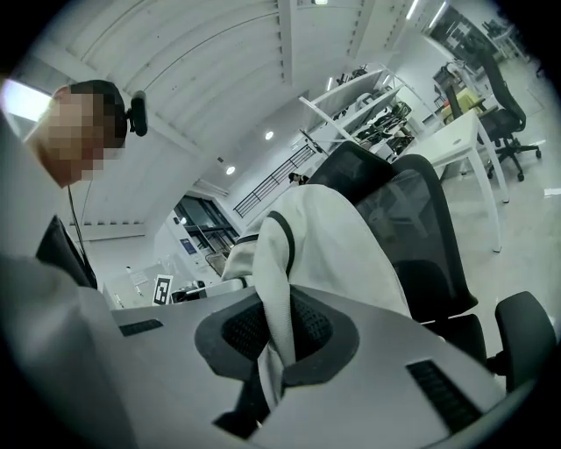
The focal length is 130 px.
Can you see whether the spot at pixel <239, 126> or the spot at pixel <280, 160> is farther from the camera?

My answer is the spot at pixel <280, 160>.

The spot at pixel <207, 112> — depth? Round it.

Roughly 5 ft from the viewpoint.

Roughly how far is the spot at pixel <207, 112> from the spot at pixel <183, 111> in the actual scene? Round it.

About 1 ft apart.

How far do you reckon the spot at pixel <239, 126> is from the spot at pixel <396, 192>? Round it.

Somewhere around 8 ft.

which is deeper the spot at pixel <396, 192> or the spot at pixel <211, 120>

I think the spot at pixel <211, 120>.

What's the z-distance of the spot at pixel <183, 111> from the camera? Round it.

4 ft.

